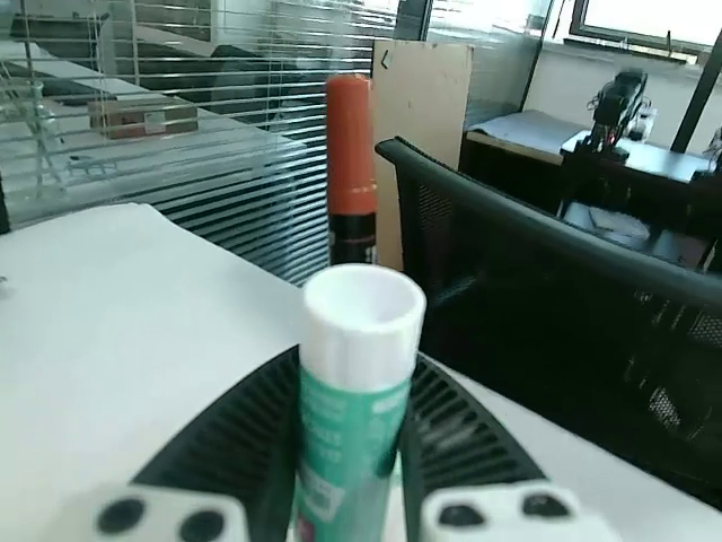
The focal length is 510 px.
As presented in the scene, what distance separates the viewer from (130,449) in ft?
1.247

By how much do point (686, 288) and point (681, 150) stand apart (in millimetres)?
1041

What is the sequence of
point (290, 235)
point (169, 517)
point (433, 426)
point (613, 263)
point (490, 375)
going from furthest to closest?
point (290, 235), point (490, 375), point (613, 263), point (433, 426), point (169, 517)

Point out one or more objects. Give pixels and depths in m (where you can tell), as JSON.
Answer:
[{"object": "green glue stick", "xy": [351, 373], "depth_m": 0.101}, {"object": "orange-capped marker", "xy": [351, 148]}]

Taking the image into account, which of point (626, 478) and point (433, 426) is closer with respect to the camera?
point (433, 426)

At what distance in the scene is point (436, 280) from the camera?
1.955 feet

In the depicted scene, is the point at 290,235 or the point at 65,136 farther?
the point at 290,235

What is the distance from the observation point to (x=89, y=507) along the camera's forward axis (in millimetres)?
75

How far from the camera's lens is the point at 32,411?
0.396 metres

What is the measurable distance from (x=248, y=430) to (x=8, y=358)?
45.4 centimetres

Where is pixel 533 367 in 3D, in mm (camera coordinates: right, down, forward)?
(175, 105, 558)

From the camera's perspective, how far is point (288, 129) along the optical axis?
3.305 feet

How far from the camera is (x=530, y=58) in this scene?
1783mm

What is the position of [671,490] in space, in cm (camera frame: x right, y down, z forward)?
(24.9, 18.3, 42.5)

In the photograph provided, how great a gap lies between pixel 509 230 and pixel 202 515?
39.0cm

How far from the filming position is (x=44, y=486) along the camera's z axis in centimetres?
34.4

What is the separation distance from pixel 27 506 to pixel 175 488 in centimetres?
33.7

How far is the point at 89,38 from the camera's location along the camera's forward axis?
66.8cm
